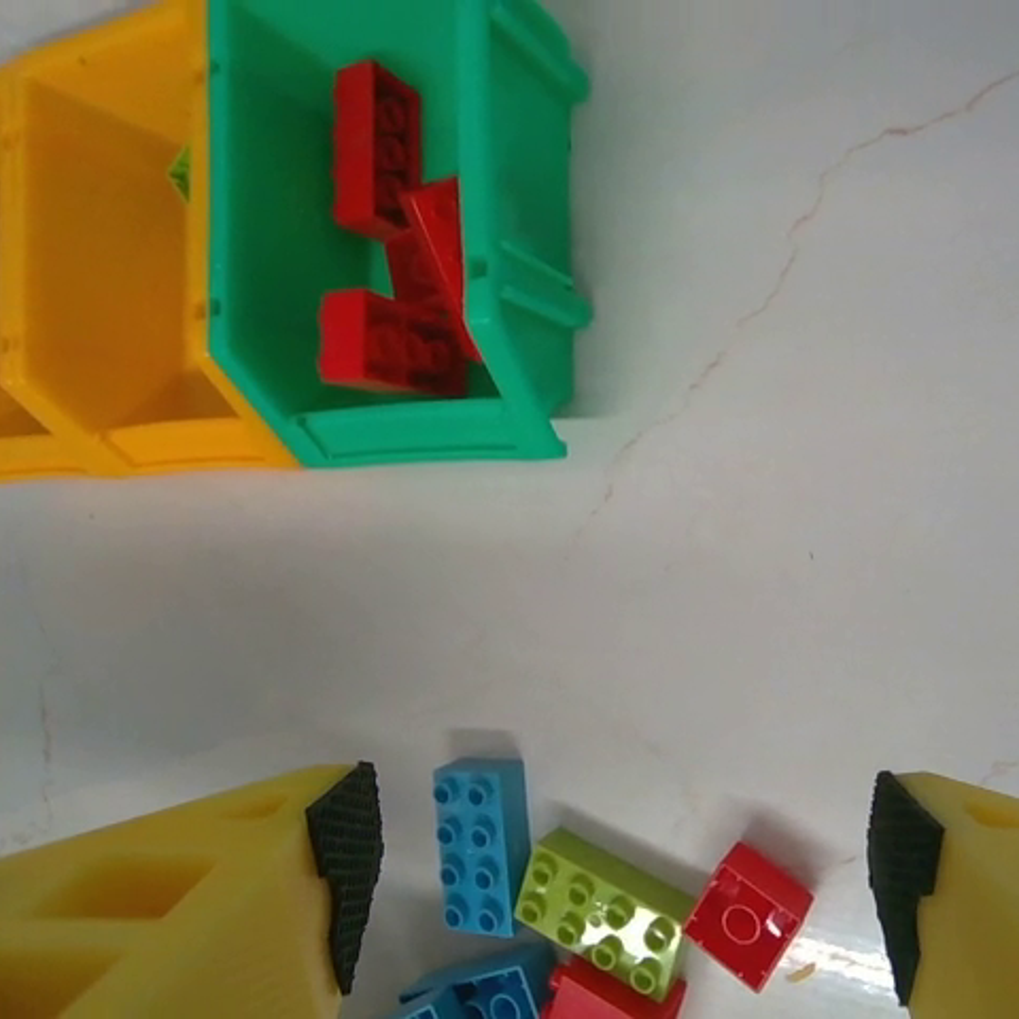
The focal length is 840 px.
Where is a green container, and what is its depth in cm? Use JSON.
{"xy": [497, 79], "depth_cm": 26.7}
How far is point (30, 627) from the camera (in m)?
0.478
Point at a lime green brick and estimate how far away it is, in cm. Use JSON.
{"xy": [586, 901], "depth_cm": 30.0}
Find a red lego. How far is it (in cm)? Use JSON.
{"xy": [748, 918], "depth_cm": 27.6}
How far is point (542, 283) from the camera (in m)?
0.281
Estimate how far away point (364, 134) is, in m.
0.330
